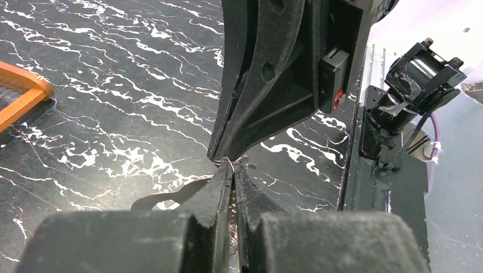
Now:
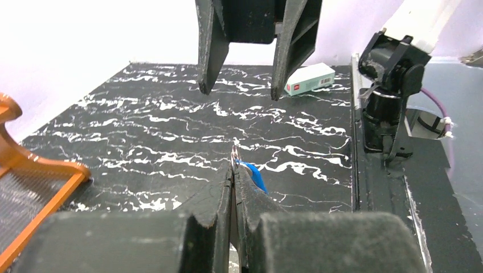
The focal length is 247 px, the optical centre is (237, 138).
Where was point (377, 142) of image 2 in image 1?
[374, 149]
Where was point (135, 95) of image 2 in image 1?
[122, 7]
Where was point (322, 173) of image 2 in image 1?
[315, 166]
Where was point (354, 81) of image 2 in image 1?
[364, 74]
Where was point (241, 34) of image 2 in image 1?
moved
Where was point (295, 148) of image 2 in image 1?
[294, 130]
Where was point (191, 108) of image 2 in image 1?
[188, 46]
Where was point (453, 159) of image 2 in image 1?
[432, 184]
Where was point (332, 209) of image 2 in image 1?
[318, 207]
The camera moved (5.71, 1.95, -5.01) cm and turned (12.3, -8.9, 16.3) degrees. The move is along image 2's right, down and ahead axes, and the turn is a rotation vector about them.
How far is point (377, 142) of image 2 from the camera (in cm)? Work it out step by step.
Same point in image 1: (374, 149)
Lens distortion: small
Without the rotation = (374, 149) rotated by (-12.3, 8.9, -16.3) degrees = (437, 156)
Parallax in x = 437 - 377 = 60 px
Pixels from centre = 437 - 237 = 200 px
Depth = (focal length · move right - pixels from centre · move ahead) / parallax = (247 · 5.71 - 200 · (-5.01)) / 60 = (1410.37 - (-1002)) / 60 = 2412.37 / 60 = 40.2 cm
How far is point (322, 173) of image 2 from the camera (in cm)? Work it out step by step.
Same point in image 1: (315, 166)
Lens distortion: small
Without the rotation = (315, 166) rotated by (-12.3, 8.9, -16.3) degrees = (377, 193)
Parallax in x = 377 - 322 = 55 px
Pixels from centre = 377 - 237 = 140 px
Depth = (focal length · move right - pixels from centre · move ahead) / parallax = (247 · 5.71 - 140 · (-5.01)) / 55 = (1410.37 - (-701.4)) / 55 = 2111.77 / 55 = 38.4 cm
